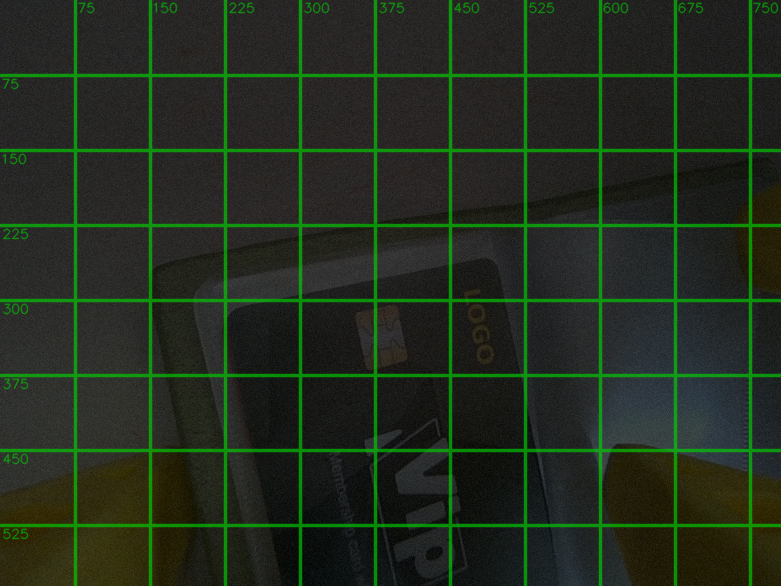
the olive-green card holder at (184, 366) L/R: left
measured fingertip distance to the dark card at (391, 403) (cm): 1.5
